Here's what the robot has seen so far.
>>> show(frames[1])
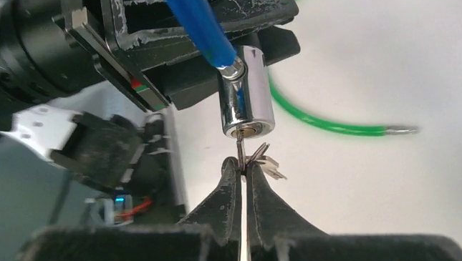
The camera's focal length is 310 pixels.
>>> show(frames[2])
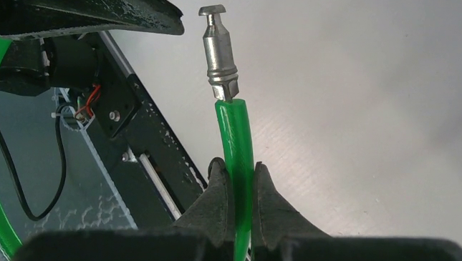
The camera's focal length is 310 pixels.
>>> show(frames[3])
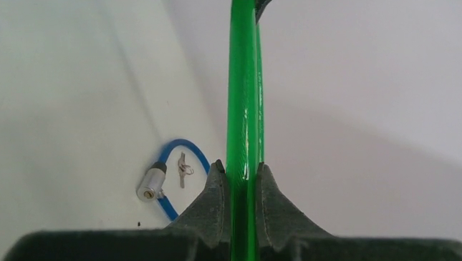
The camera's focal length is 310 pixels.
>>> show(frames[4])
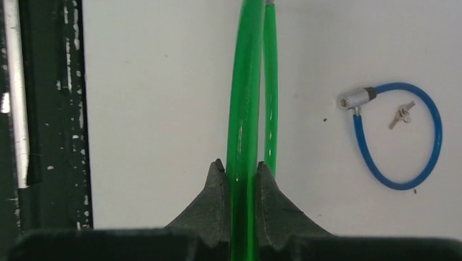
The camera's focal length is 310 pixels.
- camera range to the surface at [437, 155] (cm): 54
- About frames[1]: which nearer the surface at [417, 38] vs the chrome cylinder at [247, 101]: chrome cylinder at [247, 101]
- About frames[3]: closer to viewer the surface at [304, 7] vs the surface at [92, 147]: surface at [92, 147]
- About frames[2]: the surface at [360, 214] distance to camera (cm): 25
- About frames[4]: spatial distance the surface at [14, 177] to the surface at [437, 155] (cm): 64
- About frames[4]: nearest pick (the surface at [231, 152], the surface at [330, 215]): surface at [231, 152]
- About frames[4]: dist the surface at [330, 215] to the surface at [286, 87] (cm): 21
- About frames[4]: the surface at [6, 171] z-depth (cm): 31
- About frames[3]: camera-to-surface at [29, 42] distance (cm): 31
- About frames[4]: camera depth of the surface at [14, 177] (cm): 31
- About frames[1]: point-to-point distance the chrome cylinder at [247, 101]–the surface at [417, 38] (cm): 37
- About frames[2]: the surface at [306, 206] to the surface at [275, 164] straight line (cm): 5
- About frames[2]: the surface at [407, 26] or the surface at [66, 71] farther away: surface at [66, 71]
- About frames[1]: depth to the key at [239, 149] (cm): 14
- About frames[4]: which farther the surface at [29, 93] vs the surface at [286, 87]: surface at [286, 87]
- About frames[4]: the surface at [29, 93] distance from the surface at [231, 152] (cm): 27
